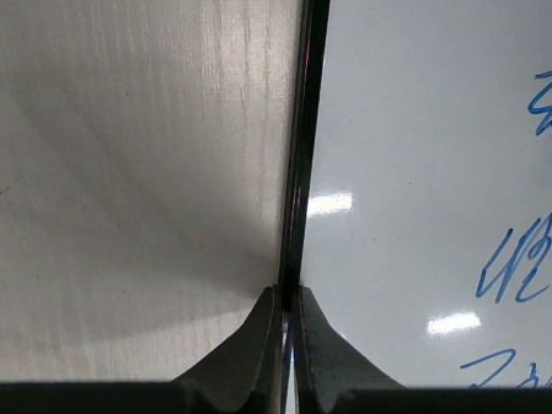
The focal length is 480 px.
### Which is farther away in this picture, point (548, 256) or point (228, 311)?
point (548, 256)

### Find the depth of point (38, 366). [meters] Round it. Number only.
0.14

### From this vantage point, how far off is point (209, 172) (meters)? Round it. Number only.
0.13

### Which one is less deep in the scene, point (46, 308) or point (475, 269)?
point (46, 308)

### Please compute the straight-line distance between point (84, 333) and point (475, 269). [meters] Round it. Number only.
0.13

